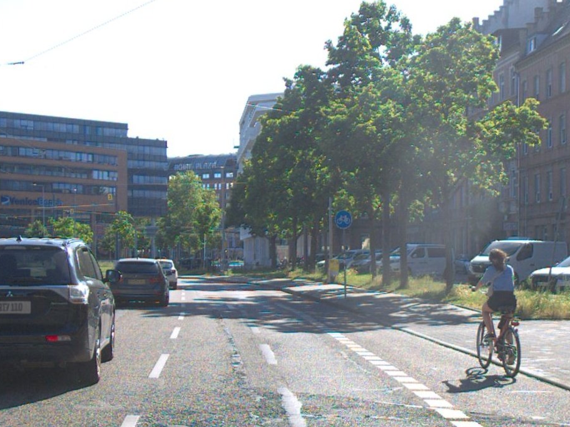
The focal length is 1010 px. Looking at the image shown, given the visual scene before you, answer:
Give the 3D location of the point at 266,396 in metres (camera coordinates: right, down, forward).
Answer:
(-0.20, 1.93, 11.06)

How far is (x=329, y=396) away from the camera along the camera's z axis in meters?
11.2

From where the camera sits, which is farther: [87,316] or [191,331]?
[191,331]

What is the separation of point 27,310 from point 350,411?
3.55 m

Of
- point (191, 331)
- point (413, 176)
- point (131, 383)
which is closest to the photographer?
point (131, 383)

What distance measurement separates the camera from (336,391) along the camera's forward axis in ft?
38.3

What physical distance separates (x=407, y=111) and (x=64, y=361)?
80.9ft

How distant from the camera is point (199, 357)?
15089 millimetres

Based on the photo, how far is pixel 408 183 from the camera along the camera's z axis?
3571 cm

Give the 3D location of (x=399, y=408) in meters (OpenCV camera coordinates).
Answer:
(1.20, 1.95, 10.55)

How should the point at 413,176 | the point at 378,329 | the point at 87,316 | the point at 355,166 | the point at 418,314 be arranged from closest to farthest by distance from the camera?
the point at 87,316, the point at 378,329, the point at 418,314, the point at 413,176, the point at 355,166

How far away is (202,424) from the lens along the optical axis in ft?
30.8

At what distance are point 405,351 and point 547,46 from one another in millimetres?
55679

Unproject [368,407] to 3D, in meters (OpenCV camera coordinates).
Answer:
(0.87, 1.93, 10.49)

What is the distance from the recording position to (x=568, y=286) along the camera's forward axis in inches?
1187

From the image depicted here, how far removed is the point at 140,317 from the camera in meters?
24.3

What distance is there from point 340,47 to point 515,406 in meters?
33.3

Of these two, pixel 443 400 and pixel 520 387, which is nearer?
pixel 443 400

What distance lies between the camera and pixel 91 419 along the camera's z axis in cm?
946

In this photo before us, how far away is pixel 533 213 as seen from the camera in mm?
71901

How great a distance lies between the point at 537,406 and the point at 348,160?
28.4 metres

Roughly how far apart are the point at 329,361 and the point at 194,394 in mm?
4208

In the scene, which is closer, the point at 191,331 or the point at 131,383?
the point at 131,383
